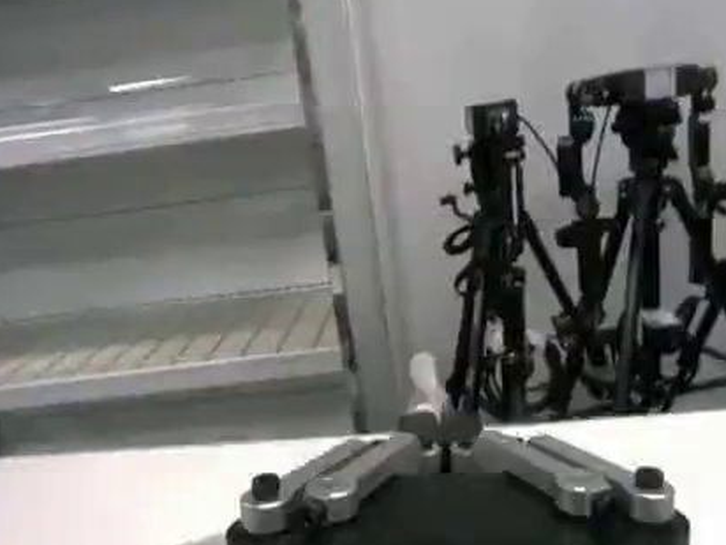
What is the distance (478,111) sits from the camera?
0.86m

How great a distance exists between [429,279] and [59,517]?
3.357ft

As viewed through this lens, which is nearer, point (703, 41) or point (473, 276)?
point (473, 276)

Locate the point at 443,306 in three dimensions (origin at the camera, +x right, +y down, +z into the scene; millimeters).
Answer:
(196, 81, 1403)

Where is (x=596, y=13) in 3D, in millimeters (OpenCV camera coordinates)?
(529, -585, 1293)

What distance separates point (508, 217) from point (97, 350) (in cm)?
75.6

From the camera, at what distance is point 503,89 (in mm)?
1330

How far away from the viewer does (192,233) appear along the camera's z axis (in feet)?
4.18

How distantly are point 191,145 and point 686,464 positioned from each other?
1.09 metres

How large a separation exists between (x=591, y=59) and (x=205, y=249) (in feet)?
3.16

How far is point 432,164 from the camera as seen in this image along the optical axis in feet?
4.44

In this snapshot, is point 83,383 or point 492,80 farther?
point 492,80

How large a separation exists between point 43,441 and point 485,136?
116.3 cm

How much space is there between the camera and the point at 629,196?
941 millimetres

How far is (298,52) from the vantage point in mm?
711

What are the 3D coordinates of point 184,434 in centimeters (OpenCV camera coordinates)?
(-39.2, 35.9, 132.1)

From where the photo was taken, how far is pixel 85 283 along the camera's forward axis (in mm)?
1324

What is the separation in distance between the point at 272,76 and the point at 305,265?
1.274ft

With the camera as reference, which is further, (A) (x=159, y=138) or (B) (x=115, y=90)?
(B) (x=115, y=90)

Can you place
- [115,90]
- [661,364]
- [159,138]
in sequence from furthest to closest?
[115,90] > [661,364] > [159,138]

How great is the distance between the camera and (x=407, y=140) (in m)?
1.35

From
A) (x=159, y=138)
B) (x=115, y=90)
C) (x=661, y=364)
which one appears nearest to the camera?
(x=159, y=138)

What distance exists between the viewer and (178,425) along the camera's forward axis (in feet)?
4.34
